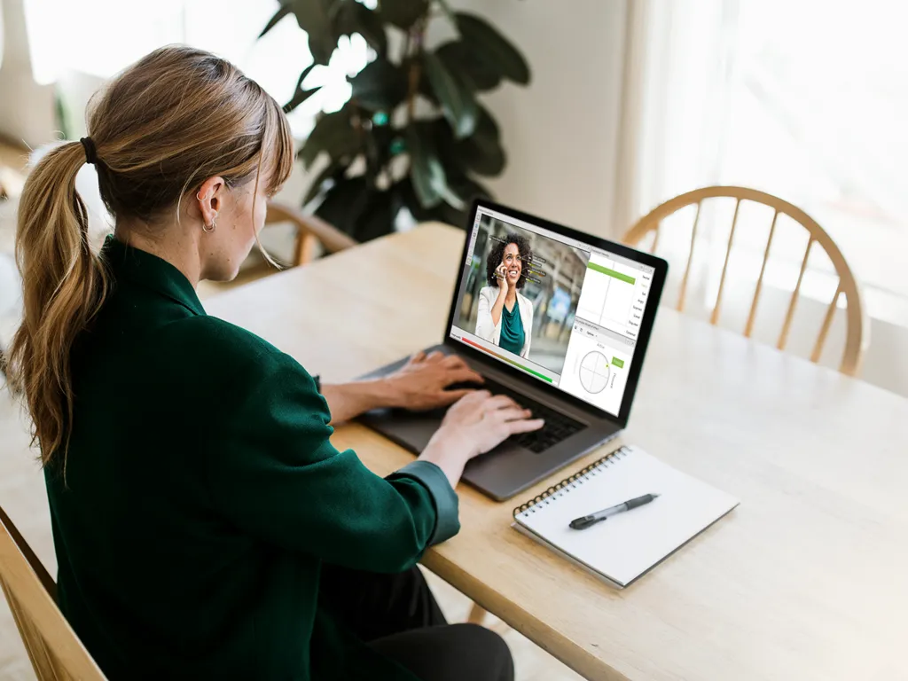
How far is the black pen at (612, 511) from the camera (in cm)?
114.8
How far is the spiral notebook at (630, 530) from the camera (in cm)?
115.2
